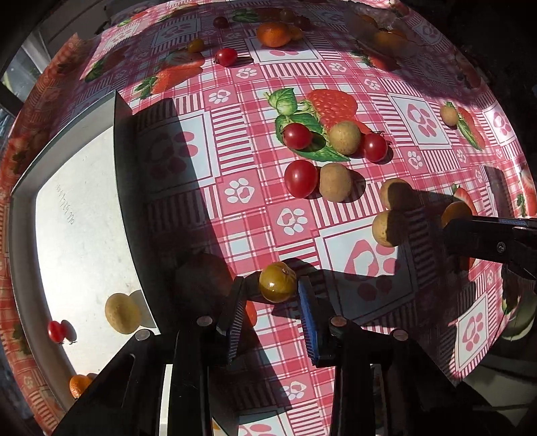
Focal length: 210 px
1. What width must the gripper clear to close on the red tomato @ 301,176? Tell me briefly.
Close to 0.021 m.
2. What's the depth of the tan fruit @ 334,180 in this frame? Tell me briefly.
0.119 m from the camera.
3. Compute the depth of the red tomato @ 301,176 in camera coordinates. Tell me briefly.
About 0.121 m.
